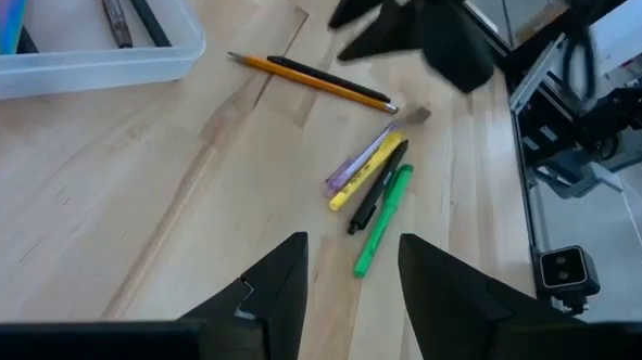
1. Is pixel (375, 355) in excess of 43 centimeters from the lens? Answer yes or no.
No.
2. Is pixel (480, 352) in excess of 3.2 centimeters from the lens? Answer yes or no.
Yes.
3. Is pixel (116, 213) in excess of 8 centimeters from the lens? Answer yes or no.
Yes.
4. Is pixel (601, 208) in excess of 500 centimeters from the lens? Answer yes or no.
No.
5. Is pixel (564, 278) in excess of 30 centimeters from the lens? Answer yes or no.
Yes.
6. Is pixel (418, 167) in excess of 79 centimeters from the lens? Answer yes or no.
No.
